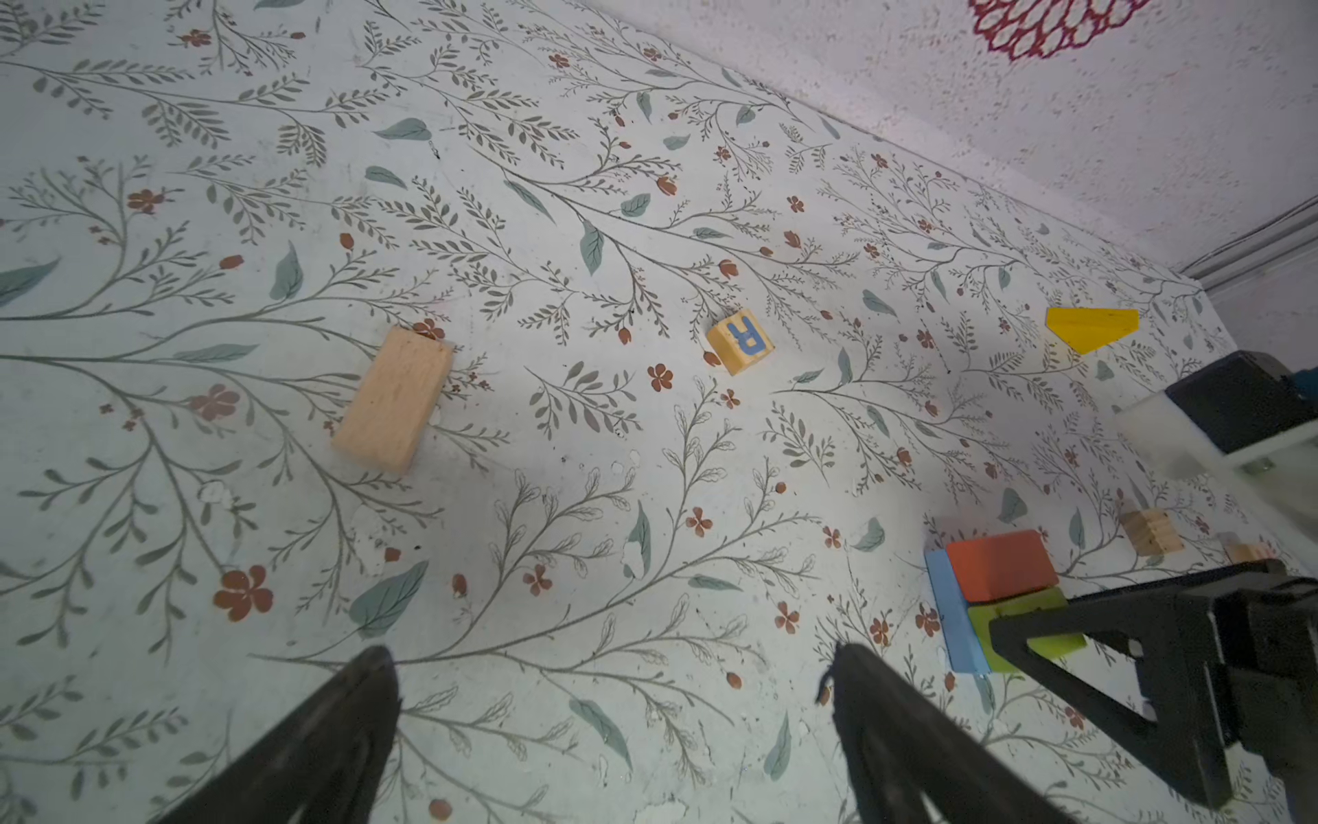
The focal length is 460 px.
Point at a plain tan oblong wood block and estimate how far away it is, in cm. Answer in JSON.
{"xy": [393, 399], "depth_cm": 20.4}
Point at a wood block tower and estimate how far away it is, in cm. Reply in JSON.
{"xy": [999, 570], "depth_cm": 25.3}
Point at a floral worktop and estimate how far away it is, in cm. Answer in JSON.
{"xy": [500, 500], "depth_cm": 21.6}
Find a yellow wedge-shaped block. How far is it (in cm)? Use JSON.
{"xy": [1092, 328], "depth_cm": 40.9}
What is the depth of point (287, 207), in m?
0.24
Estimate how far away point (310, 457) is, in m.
0.20
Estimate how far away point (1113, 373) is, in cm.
43.0
